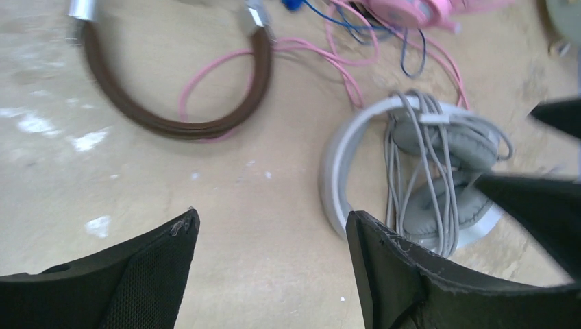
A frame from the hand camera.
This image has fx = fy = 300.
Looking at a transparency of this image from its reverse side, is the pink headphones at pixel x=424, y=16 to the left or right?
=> left
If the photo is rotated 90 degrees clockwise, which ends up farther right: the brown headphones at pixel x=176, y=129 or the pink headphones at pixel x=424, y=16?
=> the pink headphones
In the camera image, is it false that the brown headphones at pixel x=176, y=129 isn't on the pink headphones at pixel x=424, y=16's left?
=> yes
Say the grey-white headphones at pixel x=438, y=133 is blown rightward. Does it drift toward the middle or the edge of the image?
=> the edge
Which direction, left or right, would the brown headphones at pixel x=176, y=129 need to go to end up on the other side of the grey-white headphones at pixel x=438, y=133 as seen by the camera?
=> right
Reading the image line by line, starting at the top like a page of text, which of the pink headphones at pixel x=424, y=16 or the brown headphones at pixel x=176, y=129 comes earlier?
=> the pink headphones
